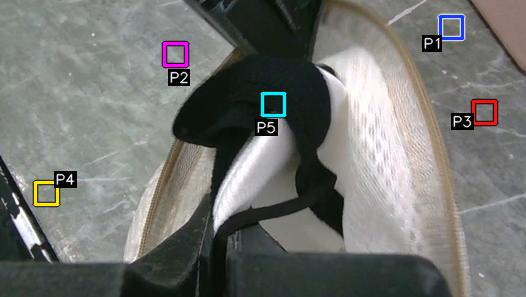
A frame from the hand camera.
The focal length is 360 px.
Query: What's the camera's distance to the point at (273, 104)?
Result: 106 mm
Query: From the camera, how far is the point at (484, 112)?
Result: 327 mm
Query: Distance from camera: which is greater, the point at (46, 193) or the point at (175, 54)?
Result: the point at (175, 54)
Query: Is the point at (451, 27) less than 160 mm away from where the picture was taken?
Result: no
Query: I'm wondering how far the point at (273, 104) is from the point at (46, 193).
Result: 240 mm
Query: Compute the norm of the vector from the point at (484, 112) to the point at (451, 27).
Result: 92 mm
